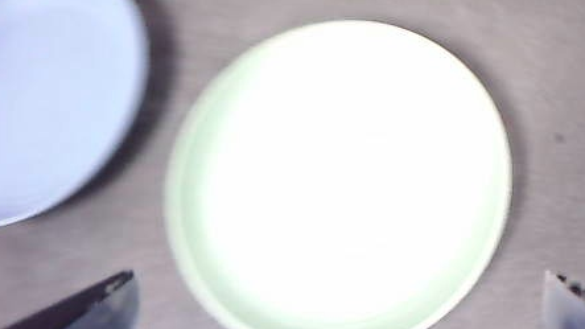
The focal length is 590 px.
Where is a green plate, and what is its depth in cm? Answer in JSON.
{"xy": [338, 189], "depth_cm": 36.4}
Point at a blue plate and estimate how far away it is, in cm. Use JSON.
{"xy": [21, 90], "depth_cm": 42.8}
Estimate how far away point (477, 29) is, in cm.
37.6
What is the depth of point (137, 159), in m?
0.398
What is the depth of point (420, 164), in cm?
35.9
